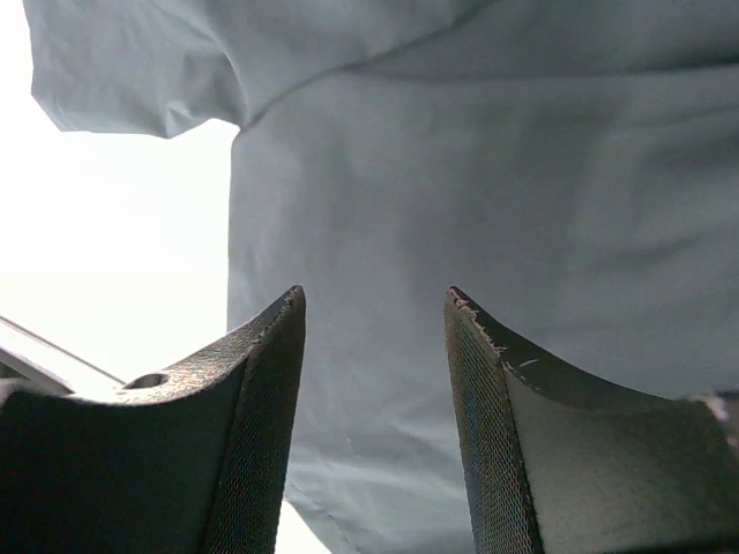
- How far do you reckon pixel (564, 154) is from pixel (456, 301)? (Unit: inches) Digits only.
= 3.9
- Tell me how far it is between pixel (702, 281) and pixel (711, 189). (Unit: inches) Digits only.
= 1.4
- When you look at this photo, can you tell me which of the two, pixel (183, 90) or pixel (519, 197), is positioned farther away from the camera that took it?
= pixel (183, 90)
